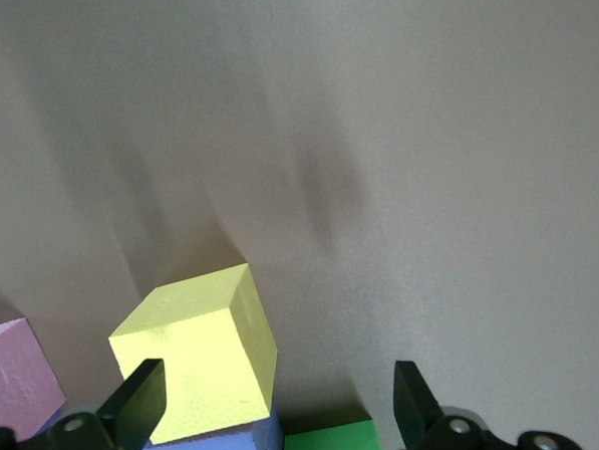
<question>What's the distance from my viewpoint to the surface at column 360, row 334? Roughly is fine. Answer in a sentence.</question>
<answer>The surface at column 360, row 334 lies at roughly 0.24 m from the camera.</answer>
<question>If you measured from the camera, would the surface at column 410, row 275 or the yellow block at column 196, row 357 be closer? Answer in a sentence.</question>
<answer>Comparing the surface at column 410, row 275 and the yellow block at column 196, row 357, the smaller distance from the camera belongs to the yellow block at column 196, row 357.</answer>
<question>Does the gap between the lens and the surface at column 541, row 384 exceed 0.1 m? Yes or no?</question>
<answer>yes</answer>
<question>How far is the yellow block at column 196, row 357 to the surface at column 47, row 363? Roughly is fine. Answer in a sentence.</question>
<answer>The Euclidean distance from the yellow block at column 196, row 357 to the surface at column 47, row 363 measures 0.14 m.</answer>
<question>Quick one: depth of the surface at column 317, row 308? Roughly is fine. Answer in a sentence.</question>
<answer>The camera sees the surface at column 317, row 308 at a depth of 0.23 m.</answer>
<question>Range to the surface at column 358, row 75? Roughly is fine. Answer in a sentence.</question>
<answer>The camera sees the surface at column 358, row 75 at a depth of 0.20 m.</answer>
<question>Distance from the surface at column 360, row 334 to the surface at column 410, row 275? Roughly is fine. Answer in a sentence.</question>
<answer>The straight-line distance between the surface at column 410, row 275 and the surface at column 360, row 334 is 0.05 m.</answer>
